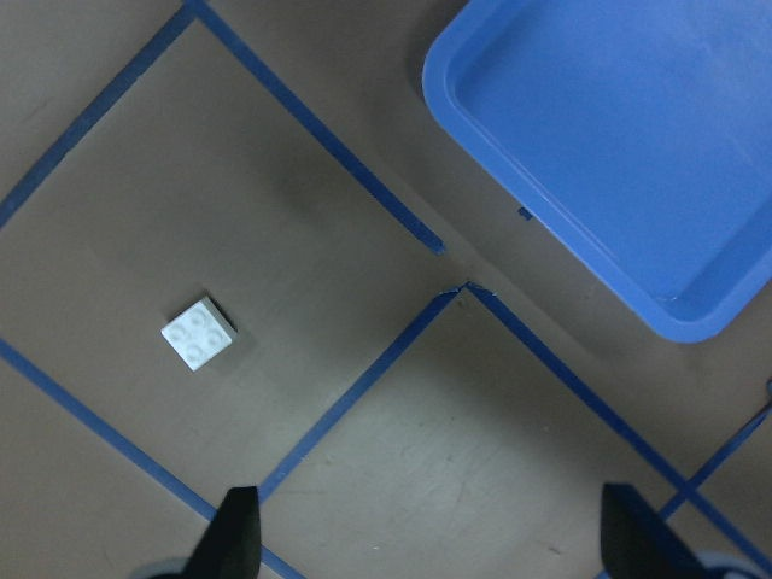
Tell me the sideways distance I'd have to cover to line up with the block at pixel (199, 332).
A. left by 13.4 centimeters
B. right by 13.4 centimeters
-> A
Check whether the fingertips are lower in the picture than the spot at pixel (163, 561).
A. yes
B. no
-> B
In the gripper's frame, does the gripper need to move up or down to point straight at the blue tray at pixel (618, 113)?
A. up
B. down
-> A
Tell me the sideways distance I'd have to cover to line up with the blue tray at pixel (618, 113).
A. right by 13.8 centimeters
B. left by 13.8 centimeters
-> A
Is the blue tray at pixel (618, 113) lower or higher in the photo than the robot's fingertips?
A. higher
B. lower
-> A
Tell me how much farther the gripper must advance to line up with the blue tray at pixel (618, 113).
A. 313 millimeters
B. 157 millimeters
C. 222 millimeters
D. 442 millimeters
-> C
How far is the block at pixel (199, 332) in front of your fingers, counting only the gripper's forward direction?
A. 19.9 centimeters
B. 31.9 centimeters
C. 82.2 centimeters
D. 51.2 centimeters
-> A
